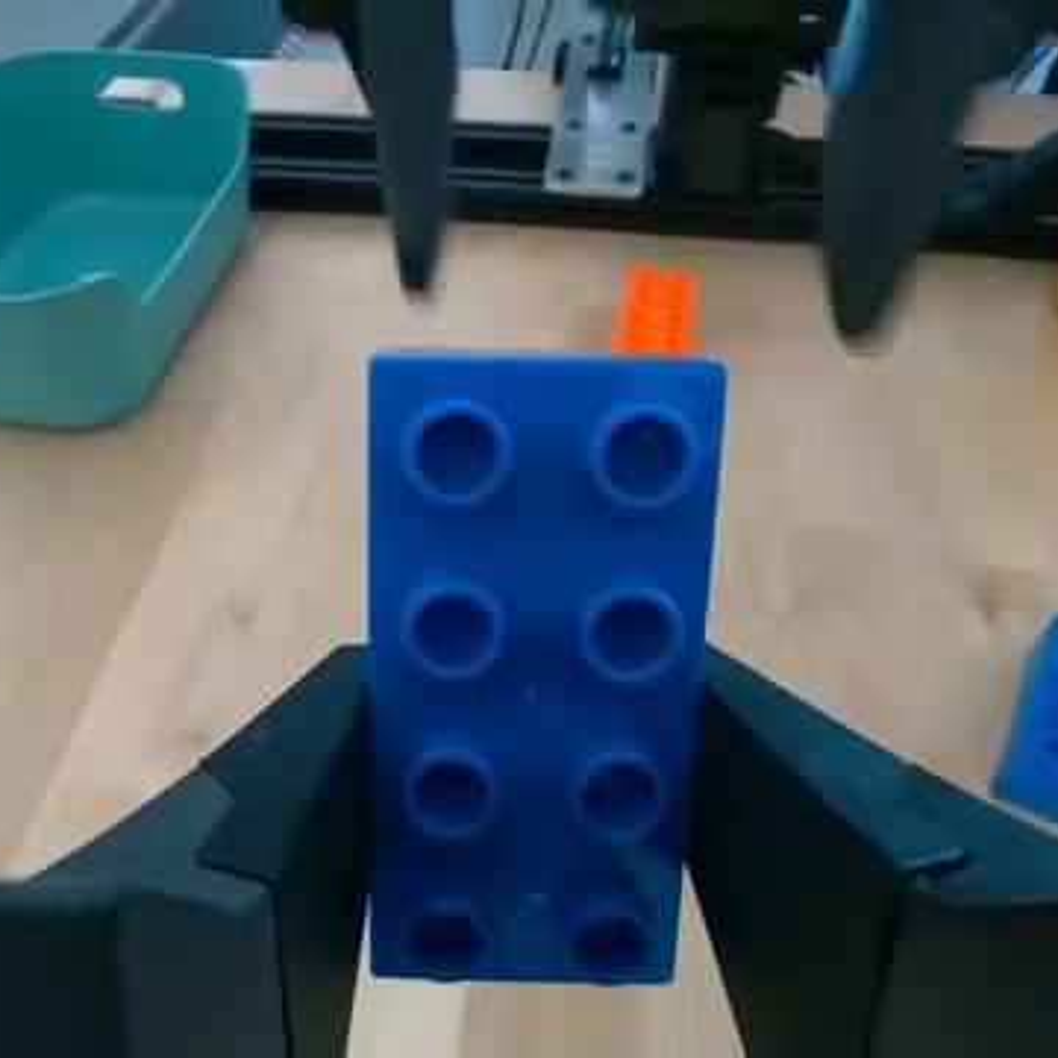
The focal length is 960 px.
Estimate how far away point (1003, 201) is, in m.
0.447
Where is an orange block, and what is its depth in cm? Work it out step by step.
Location: (662, 292)
Endpoints: (620, 307), (693, 317)
Apparent size = √((693 - 620)² + (317 - 307)²) = 74 px
Actual size ≈ 3.1 cm
Distance = focal length × actual size / apparent size = 960 × 3.1 / 74 = 40.2 cm
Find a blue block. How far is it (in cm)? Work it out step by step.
Location: (545, 454)
Endpoints: (369, 665), (701, 672)
Apparent size = √((701 - 369)² + (672 - 665)²) = 332 px
Actual size ≈ 3.0 cm
Distance = focal length × actual size / apparent size = 960 × 3.0 / 332 = 8.7 cm
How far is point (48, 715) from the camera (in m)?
0.318
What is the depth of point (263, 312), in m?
0.456
